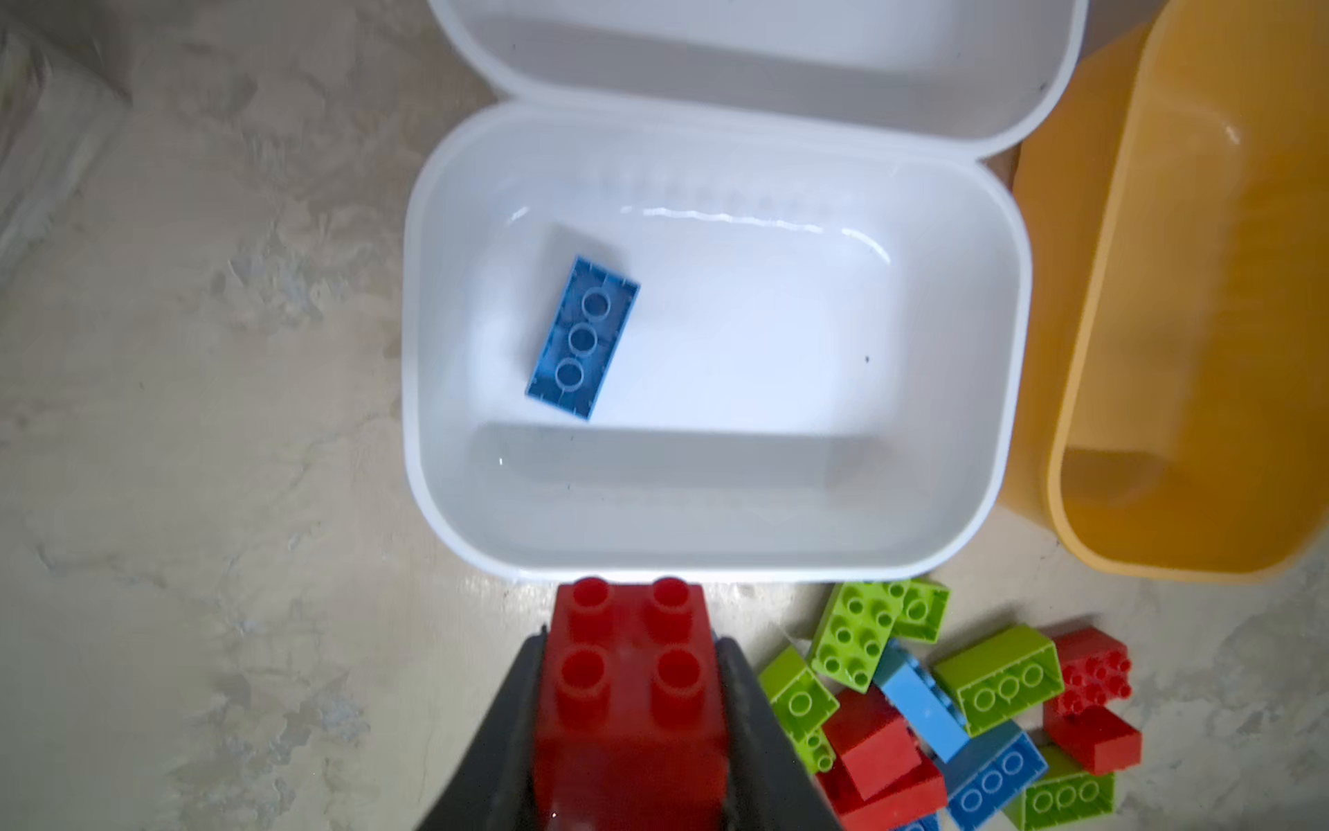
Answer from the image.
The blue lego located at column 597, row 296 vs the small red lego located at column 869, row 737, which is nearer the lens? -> The blue lego
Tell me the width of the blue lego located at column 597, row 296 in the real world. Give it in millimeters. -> Roughly 30 millimeters
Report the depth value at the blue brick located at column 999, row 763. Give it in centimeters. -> Roughly 27.6 centimeters
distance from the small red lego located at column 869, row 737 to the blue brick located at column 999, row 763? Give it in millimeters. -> Roughly 99 millimeters
